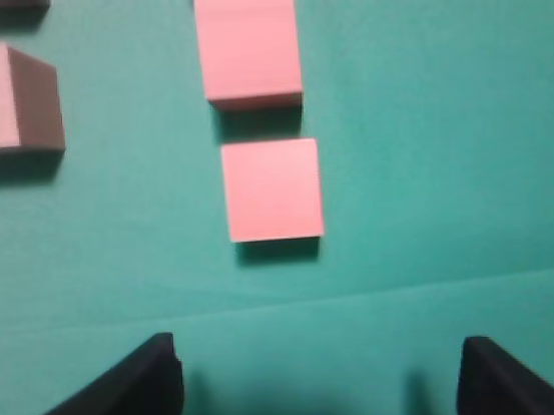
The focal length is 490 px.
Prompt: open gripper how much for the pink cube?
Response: Something like 29 millimetres.

